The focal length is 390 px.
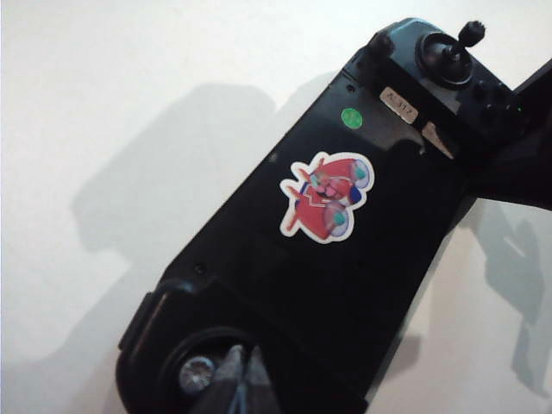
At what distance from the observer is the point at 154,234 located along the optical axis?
15.3cm

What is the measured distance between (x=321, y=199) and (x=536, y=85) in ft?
0.422

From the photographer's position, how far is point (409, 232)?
0.529 feet

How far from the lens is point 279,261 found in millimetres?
138

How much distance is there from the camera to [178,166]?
0.163m

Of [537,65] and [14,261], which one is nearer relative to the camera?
[14,261]

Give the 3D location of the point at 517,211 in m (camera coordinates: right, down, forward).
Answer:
(0.139, 0.002, 0.235)

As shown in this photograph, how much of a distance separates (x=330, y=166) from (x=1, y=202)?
12.0cm

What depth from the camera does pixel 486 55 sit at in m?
0.259

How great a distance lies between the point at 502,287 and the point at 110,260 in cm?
19.8

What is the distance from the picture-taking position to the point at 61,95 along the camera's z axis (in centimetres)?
15.2

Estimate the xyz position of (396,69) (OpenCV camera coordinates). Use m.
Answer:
(0.051, -0.063, 0.179)

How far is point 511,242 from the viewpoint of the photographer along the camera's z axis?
227 millimetres

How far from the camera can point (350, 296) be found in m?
0.143

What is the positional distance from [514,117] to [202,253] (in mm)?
160

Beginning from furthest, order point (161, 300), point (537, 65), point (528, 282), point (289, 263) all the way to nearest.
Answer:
point (537, 65), point (528, 282), point (289, 263), point (161, 300)

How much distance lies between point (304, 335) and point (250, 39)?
14.2 cm

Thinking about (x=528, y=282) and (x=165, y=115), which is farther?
(x=528, y=282)

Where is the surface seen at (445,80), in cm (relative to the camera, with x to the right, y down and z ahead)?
(7.5, -5.9, 18.1)

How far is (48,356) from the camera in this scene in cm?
13.0

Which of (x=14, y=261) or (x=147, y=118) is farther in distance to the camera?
(x=147, y=118)

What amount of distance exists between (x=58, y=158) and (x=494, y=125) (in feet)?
0.612

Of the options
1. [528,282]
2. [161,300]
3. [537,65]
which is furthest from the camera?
[537,65]
